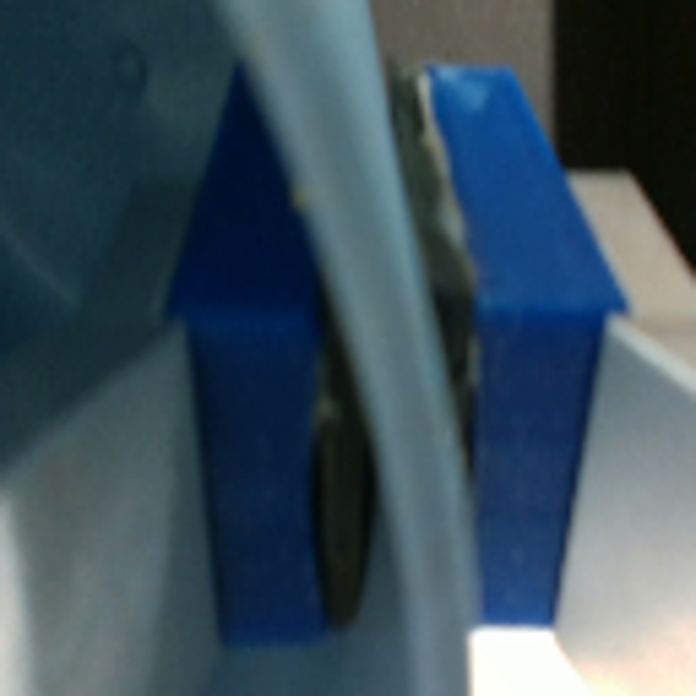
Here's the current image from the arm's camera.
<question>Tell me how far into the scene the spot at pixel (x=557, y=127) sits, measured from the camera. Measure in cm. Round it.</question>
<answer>61 cm</answer>
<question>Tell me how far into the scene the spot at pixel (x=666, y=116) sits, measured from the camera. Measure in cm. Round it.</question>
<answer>61 cm</answer>
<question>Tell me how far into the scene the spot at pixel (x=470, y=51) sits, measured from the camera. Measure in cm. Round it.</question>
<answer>59 cm</answer>
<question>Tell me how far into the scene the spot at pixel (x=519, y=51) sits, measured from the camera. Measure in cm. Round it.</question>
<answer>60 cm</answer>
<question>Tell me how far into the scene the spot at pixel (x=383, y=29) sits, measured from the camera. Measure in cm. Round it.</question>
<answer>58 cm</answer>
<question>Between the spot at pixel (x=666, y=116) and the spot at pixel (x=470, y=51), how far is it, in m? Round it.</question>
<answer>0.18 m</answer>
